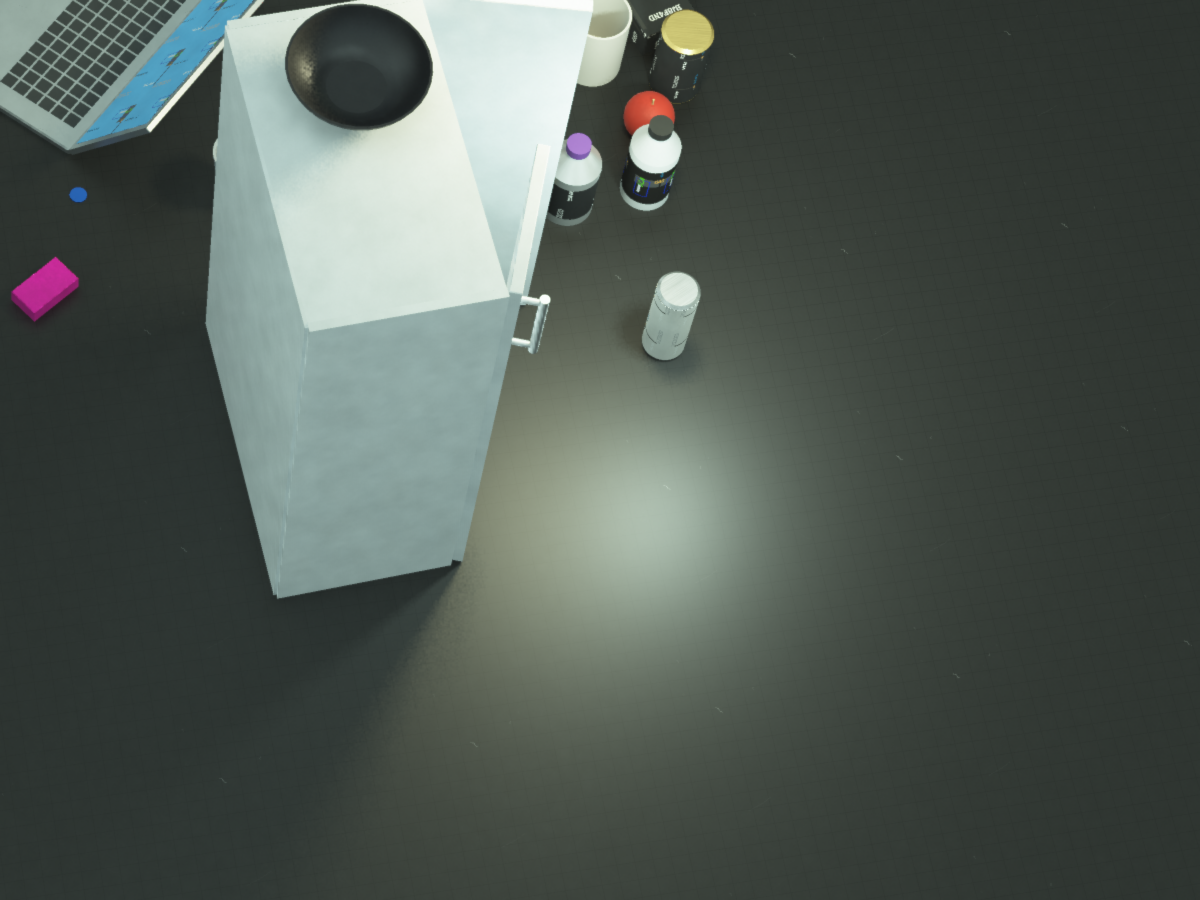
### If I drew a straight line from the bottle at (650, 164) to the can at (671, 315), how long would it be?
21 cm

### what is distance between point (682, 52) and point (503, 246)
38 cm

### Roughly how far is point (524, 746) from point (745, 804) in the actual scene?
26 cm

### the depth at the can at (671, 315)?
426 cm

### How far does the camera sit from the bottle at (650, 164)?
436 cm

